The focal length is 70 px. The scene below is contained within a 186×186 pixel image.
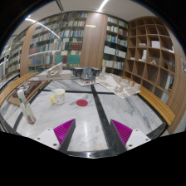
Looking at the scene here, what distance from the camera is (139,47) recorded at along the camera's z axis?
1.53 m

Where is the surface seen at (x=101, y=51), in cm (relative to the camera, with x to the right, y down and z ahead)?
(29.3, -142.5, 218.1)

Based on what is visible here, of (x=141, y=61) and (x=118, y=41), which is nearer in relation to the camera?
(x=141, y=61)

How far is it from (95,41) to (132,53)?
4.955ft

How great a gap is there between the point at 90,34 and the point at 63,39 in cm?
94.4

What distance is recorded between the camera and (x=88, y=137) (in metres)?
0.30

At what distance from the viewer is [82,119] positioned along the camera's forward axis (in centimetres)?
40.4

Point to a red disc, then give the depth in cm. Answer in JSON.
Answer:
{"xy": [81, 103], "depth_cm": 55.3}

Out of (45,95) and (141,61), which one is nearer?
(45,95)

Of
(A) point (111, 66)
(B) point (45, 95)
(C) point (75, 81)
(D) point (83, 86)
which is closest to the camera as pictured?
(B) point (45, 95)

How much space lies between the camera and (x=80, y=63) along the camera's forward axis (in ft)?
7.49

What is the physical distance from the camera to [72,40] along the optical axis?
1872 mm

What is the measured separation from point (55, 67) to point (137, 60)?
2.23 metres

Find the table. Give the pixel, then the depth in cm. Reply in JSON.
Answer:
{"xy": [100, 124], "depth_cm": 38.4}

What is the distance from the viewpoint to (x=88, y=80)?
94.8cm

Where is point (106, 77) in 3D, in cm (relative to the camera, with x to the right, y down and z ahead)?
(27.1, -30.2, 141.5)

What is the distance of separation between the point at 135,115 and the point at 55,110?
1.931 feet

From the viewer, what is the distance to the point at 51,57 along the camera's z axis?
2.01 m

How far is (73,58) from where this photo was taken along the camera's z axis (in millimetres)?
2186
